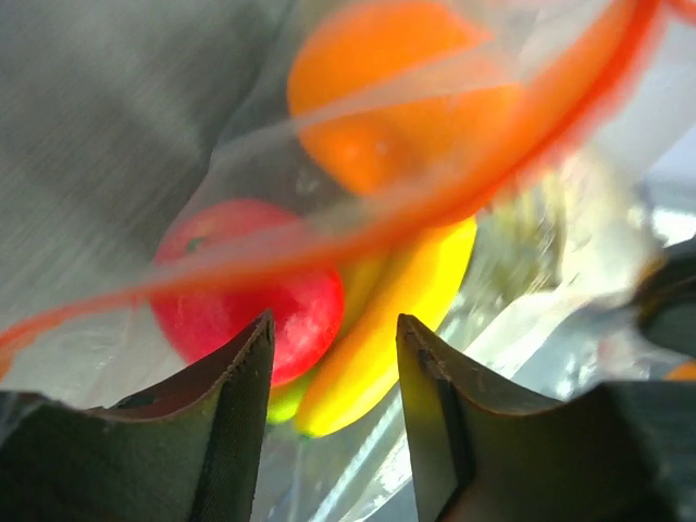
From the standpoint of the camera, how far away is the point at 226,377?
86mm

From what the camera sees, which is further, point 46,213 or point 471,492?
point 46,213

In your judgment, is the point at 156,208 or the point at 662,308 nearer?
the point at 662,308

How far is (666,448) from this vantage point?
0.03m

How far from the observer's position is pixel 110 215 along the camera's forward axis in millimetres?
197

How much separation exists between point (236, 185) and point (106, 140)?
0.206ft

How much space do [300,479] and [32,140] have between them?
11.83 inches

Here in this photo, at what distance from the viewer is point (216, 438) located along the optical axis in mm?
81

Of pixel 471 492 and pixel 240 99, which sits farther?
pixel 240 99

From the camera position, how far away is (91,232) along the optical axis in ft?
0.64

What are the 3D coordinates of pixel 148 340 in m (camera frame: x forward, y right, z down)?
(0.228, -0.108, 0.042)

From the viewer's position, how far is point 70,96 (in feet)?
0.57

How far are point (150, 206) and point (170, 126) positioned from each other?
0.04 m

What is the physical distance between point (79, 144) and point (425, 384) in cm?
17.5

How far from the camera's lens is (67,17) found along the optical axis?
16.5 cm

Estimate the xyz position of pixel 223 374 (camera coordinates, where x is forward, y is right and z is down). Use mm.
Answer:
(88, -26, 23)

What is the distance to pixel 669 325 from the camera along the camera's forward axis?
0.218 feet

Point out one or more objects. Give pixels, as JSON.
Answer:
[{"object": "red apple", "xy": [296, 317]}, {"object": "banana", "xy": [402, 306]}, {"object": "orange", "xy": [392, 88]}]
